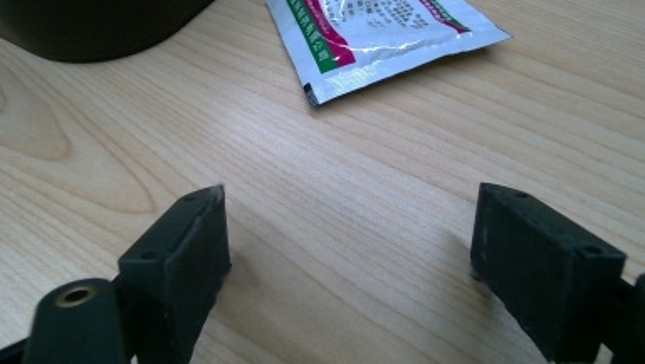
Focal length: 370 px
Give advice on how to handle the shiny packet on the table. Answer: Grip it gently by an edge so that it doesn't tear or burst.
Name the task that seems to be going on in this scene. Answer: picking up a sachet
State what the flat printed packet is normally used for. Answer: holding a small portion of product
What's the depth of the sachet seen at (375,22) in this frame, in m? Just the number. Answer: 0.147
